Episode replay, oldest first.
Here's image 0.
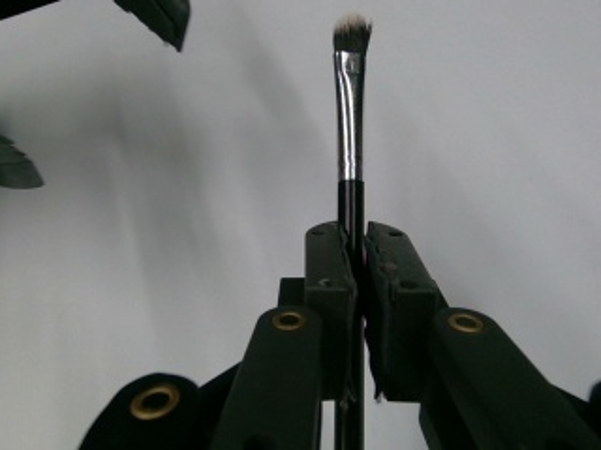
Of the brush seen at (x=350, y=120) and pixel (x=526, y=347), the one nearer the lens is the brush seen at (x=350, y=120).
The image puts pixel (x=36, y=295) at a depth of 209 mm.
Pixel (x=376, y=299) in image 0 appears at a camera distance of 80 mm.
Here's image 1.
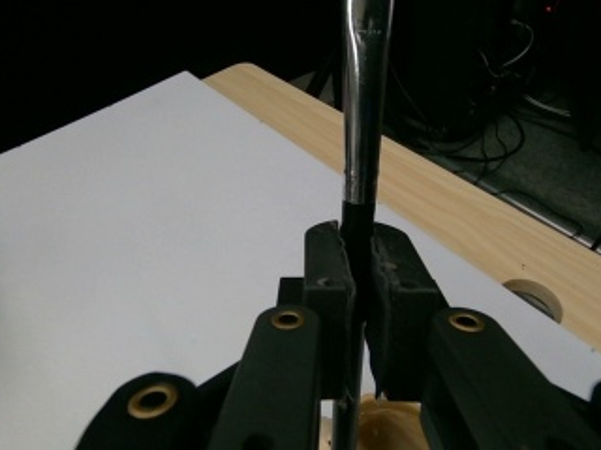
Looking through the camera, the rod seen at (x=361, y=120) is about 81 mm away.
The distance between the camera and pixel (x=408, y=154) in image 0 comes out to 215 mm.
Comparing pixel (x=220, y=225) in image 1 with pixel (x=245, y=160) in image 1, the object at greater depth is pixel (x=245, y=160) in image 1.
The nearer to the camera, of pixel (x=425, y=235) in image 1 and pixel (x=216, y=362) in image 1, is pixel (x=216, y=362) in image 1.
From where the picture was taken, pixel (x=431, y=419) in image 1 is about 70 mm away.
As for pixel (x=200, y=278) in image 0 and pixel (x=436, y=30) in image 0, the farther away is pixel (x=436, y=30) in image 0.
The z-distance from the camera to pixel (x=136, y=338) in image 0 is 191 mm.
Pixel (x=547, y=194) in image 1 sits 1262 mm from the camera.
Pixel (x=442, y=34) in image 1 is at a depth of 1223 mm.
